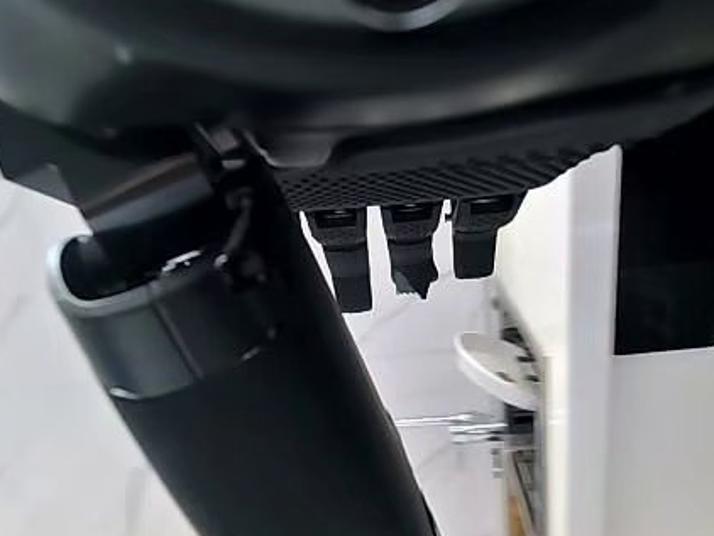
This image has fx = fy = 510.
(1) Is pixel [469, 180] further away from the camera than pixel [655, 88]?
Solution: yes
(2) At what distance from the camera does pixel [53, 333] appear, in millimeters? Roughly is fine.
Solution: 1077 mm
(3) what is distance of pixel [259, 491] to the camera
Use millimeters. Roughly is fine.
Solution: 76 mm
(4) So how far away from us is pixel [148, 286] in this picture, in millimeters? Roughly is fine.
Solution: 65 mm
(5) need distance pixel [26, 359] to pixel [469, 180]
Use millimeters. Roughly is fine.
Solution: 1267 mm
(6) Guess how far pixel [170, 305] is from the lens. Use millimeters. Roughly is fine.
Solution: 65 mm
(7) How much distance separates the camera from pixel [26, 359], in millimeters? Roughly is fine.
Solution: 1091 mm
(8) How far does pixel [53, 333] sit from pixel [170, 305], in millimeters? Roughly is fine.
Solution: 1199 mm
